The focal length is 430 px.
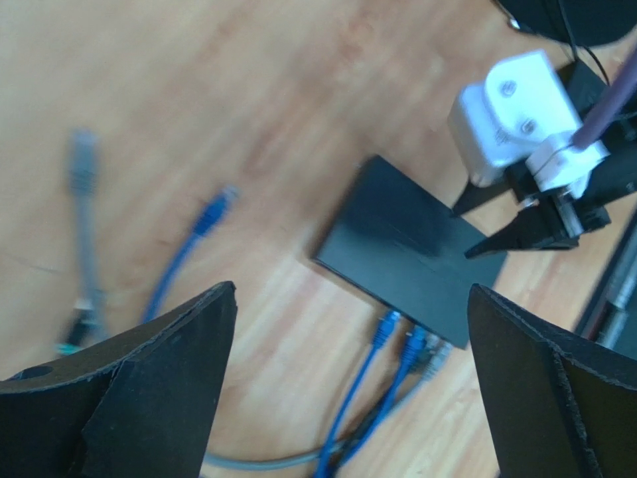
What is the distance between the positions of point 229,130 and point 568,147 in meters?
0.242

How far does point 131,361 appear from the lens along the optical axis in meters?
0.084

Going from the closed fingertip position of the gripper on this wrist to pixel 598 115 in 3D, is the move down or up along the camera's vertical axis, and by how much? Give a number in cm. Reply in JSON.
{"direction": "up", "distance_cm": 7.1}

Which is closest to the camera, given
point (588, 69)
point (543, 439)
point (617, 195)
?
point (543, 439)

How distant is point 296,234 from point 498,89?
20.4cm

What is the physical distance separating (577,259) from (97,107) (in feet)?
1.544

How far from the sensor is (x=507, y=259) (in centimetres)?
41.7

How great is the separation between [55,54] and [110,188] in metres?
0.095

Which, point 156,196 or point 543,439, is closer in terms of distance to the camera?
point 543,439

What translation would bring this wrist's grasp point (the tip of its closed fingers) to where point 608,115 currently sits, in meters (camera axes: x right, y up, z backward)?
(0.105, 0.070, -0.015)

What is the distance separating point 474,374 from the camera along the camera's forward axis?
398 millimetres

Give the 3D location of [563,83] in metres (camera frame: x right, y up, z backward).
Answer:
(0.249, 0.158, -0.417)

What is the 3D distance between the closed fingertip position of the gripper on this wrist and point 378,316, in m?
0.229

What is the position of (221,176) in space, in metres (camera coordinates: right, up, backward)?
(-0.072, 0.047, -0.333)

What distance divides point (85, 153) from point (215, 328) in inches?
9.21

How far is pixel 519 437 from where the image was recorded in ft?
0.327

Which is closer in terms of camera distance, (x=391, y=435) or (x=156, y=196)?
(x=156, y=196)

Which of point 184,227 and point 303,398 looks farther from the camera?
point 303,398

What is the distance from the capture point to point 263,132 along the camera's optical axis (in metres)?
0.345

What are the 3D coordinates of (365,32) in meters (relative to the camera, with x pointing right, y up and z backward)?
(0.042, 0.182, -0.377)

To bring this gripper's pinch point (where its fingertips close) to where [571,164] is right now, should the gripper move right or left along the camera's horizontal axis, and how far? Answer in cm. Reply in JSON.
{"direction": "right", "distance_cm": 9.7}

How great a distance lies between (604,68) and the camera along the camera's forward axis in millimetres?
472

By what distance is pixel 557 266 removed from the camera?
1.438 ft

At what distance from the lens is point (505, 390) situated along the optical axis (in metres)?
0.109

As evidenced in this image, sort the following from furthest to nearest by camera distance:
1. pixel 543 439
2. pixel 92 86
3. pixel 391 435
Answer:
pixel 391 435 → pixel 92 86 → pixel 543 439

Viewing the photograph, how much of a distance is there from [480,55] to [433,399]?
0.335 metres

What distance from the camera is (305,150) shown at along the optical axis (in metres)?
0.355
